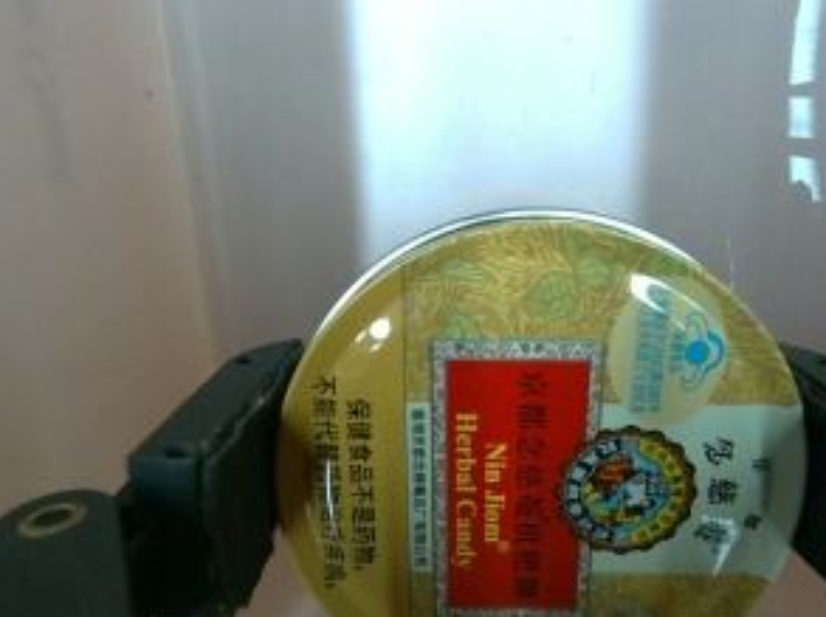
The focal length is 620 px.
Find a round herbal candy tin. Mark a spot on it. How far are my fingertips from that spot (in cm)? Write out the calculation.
Where the fingertips would meet: at (518, 373), depth ≈ 11.2 cm
Round herbal candy tin: at (542, 463), depth ≈ 6.9 cm
Forward = object depth - fingertip depth = 6.9 - 11.2 = -4.3 cm
Right of the fingertips ≈ -0.1 cm
Down from the fingertips ≈ 0.8 cm
Straight-line distance = √(forward² + right² + down²) = √((-4.3)² + (-0.1)² + 0.8²) = 4.4 cm
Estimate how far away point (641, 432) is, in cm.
6.8
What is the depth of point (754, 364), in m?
0.067
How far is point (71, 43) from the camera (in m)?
0.121
